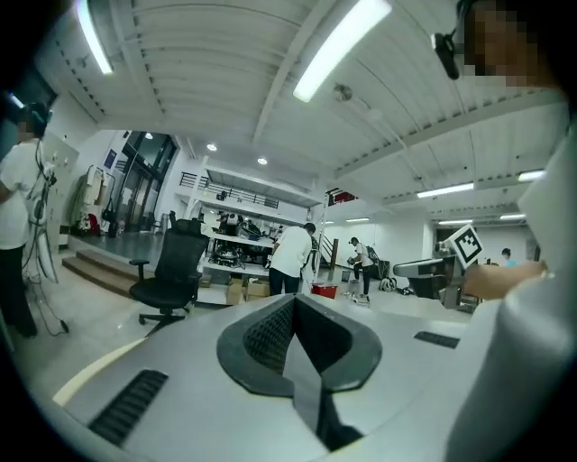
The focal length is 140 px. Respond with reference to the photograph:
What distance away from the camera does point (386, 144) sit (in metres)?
1.68

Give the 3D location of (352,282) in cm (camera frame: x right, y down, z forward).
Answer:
(161.2, 144.6, 334.1)

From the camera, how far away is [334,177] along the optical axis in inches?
111.17

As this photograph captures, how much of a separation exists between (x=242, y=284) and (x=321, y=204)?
1806 mm

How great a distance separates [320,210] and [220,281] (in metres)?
2.05

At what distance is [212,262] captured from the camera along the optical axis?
5.033ft

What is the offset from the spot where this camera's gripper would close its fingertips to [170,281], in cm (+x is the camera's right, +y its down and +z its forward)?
(-120.0, 45.7, 91.4)

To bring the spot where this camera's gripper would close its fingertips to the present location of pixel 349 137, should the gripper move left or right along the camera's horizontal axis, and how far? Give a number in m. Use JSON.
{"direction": "right", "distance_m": 0.883}

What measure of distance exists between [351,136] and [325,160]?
79.9 cm

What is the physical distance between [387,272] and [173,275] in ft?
17.43

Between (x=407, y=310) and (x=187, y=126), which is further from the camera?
(x=407, y=310)

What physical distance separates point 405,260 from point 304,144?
174.40 inches

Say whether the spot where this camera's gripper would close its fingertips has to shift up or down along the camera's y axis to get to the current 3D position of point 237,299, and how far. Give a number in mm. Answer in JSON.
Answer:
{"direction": "down", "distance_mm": 803}

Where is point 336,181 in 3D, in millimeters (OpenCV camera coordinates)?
(1015, -1081, 2913)

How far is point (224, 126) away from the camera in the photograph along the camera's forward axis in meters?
1.86

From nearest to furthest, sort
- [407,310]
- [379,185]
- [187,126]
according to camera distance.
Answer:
[187,126] → [407,310] → [379,185]

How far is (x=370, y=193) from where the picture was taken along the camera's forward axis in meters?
3.34

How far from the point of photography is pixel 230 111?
1543 mm

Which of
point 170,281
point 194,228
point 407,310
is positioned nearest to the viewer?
point 170,281

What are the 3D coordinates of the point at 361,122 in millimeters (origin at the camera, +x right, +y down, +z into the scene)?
(947, -1455, 1438)

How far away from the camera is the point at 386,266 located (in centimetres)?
393.0

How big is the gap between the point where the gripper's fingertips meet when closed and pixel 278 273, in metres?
1.41

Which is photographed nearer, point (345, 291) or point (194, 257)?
point (194, 257)

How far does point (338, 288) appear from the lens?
3170mm

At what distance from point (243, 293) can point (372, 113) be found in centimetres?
262.3

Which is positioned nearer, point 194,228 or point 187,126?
point 194,228

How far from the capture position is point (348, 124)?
1533 millimetres
